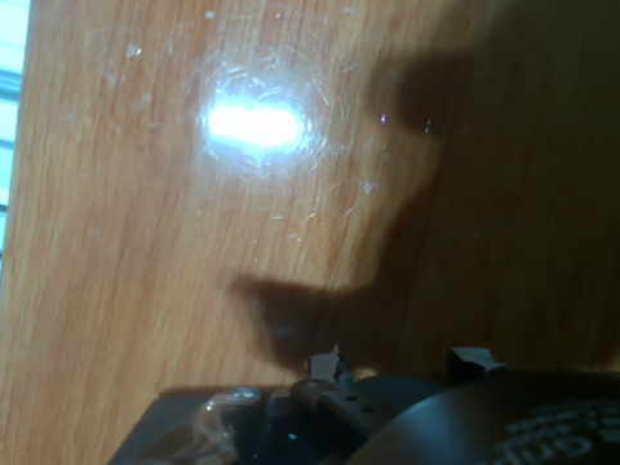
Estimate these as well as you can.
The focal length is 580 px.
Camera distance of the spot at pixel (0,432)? Approx. 9.8 inches
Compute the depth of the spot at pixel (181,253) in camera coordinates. Approx. 9.2 inches
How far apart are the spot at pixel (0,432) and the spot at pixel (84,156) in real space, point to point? Approx. 5.0 inches
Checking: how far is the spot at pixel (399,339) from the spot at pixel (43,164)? Approx. 6.2 inches
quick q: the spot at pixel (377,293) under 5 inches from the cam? No
